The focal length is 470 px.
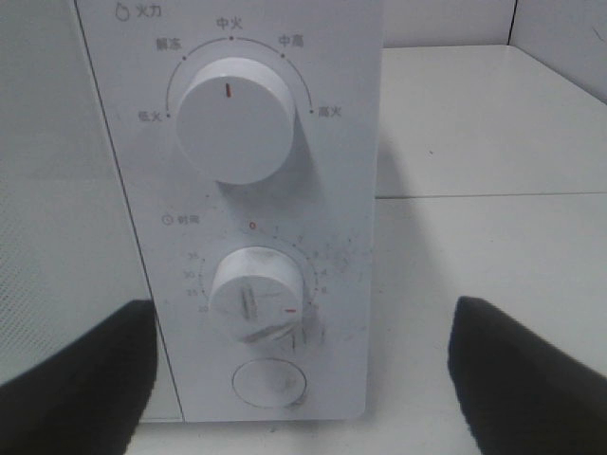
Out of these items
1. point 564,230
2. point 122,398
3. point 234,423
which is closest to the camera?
point 122,398

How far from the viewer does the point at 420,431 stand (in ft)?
0.836

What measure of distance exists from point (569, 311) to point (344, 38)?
11.02 inches

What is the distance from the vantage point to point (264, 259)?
0.181 metres

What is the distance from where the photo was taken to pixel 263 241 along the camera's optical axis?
185mm

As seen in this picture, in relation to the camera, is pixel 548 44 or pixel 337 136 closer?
pixel 337 136

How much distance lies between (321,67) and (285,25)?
17 millimetres

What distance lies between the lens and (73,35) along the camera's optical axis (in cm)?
14.6

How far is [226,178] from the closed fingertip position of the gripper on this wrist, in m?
0.058

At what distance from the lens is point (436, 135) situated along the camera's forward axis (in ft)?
1.947

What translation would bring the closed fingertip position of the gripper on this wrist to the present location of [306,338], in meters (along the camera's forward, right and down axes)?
(0.092, 0.001, 0.027)

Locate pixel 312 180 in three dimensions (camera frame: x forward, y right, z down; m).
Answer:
(0.171, 0.003, -0.010)

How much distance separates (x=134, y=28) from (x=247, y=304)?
10.2cm

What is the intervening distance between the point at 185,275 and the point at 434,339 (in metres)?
0.186

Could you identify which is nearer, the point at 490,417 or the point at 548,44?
the point at 490,417

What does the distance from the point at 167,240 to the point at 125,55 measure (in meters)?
0.070

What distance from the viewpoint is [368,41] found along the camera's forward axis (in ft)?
0.483

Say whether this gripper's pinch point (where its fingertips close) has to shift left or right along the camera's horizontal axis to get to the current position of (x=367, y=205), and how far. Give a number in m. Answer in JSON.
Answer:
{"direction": "right", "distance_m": 0.024}

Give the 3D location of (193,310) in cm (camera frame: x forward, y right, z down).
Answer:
(20.4, -4.7, 4.3)

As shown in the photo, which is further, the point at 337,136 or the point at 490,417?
the point at 337,136

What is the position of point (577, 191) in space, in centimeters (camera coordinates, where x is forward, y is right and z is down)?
(46.9, 26.9, -1.7)

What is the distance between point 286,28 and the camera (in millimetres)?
145

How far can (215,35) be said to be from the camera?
14.6cm

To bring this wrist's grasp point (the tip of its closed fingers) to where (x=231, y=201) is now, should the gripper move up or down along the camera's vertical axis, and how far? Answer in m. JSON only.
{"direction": "up", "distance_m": 0.034}

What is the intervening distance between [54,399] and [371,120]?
12.1 centimetres

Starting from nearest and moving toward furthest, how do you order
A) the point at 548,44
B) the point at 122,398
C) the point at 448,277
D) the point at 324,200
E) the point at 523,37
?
the point at 122,398
the point at 324,200
the point at 448,277
the point at 548,44
the point at 523,37

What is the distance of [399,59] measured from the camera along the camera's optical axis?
0.905 m
